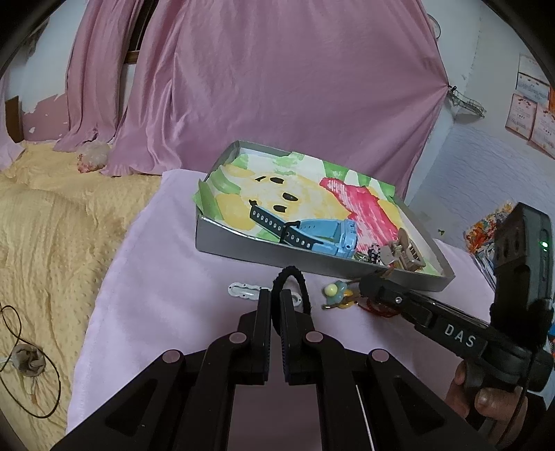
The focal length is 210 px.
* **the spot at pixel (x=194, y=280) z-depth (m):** 0.16
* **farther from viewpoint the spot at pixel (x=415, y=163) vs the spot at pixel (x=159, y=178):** spot at pixel (x=415, y=163)
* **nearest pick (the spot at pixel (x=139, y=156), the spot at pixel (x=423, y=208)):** spot at pixel (x=139, y=156)
